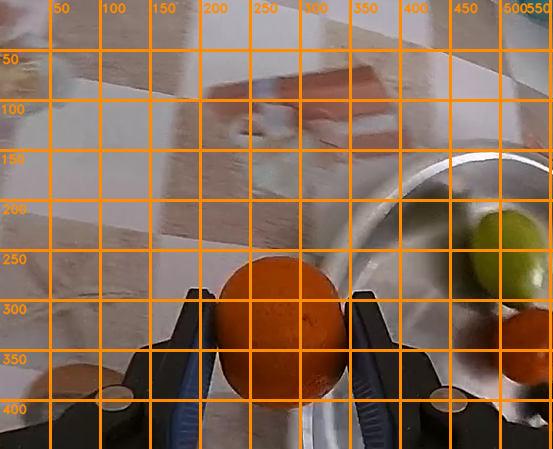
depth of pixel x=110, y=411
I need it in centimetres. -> The camera is separated from pixel x=110, y=411 by 7.5 centimetres.
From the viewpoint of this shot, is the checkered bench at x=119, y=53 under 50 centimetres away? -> yes
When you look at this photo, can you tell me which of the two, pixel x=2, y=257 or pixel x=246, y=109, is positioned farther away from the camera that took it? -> In this photo, of pixel x=2, y=257 and pixel x=246, y=109, the more distant one is pixel x=246, y=109.
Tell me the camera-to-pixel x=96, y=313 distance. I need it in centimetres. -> Looking through the camera, pixel x=96, y=313 is about 18.7 centimetres away.
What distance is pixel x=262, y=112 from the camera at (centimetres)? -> From the lens, pixel x=262, y=112 is about 22.6 centimetres away.
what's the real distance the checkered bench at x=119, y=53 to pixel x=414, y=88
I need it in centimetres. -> The checkered bench at x=119, y=53 and pixel x=414, y=88 are 15.3 centimetres apart.
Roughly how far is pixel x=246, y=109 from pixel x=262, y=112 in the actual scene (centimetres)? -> The straight-line distance between pixel x=246, y=109 and pixel x=262, y=112 is 0.7 centimetres.
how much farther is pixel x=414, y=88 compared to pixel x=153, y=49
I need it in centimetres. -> The camera's distance to pixel x=414, y=88 is greater than its distance to pixel x=153, y=49 by 4.3 centimetres.
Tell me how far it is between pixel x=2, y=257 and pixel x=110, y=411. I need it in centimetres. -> From pixel x=2, y=257 to pixel x=110, y=411 it is 13.3 centimetres.
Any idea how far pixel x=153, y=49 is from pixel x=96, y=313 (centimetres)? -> Pixel x=153, y=49 and pixel x=96, y=313 sit about 11.8 centimetres from each other.
